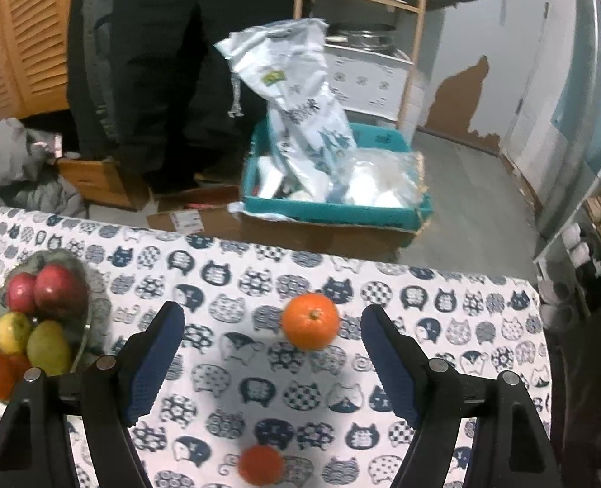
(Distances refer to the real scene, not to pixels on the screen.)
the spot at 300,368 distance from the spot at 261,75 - 42.7 centimeters
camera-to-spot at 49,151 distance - 62.9 centimeters
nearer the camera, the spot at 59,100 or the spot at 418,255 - the spot at 59,100
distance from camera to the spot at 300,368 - 29.2 centimeters
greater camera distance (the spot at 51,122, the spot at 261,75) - the spot at 51,122
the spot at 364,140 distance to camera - 63.4 centimeters
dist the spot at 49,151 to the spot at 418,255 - 133.5 centimeters
